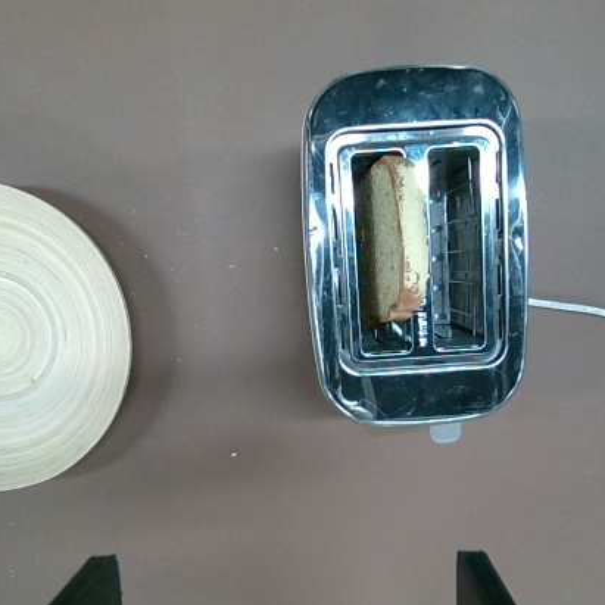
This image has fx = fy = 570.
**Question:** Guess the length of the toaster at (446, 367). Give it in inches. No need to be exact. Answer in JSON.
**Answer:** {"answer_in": 10}

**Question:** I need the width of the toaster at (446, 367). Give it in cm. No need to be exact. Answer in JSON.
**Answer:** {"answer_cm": 15}

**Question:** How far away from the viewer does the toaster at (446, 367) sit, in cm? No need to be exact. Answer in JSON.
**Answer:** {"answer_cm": 40}

